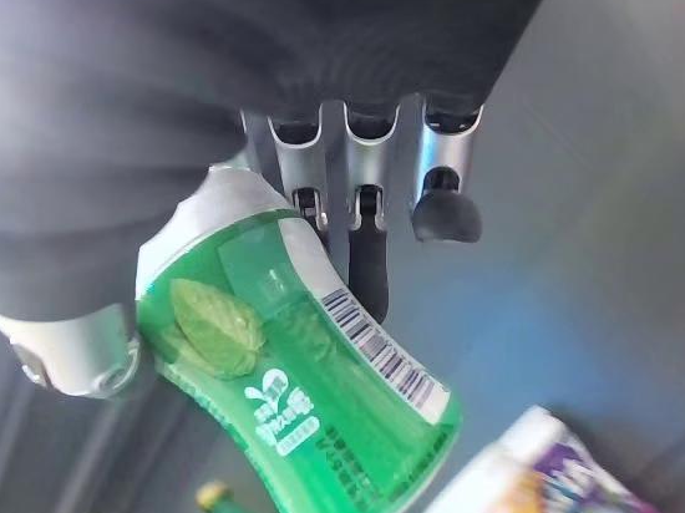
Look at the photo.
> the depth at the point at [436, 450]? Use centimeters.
The camera is 10.7 cm from the point at [436, 450].
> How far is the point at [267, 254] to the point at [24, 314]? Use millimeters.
It's about 55 mm.
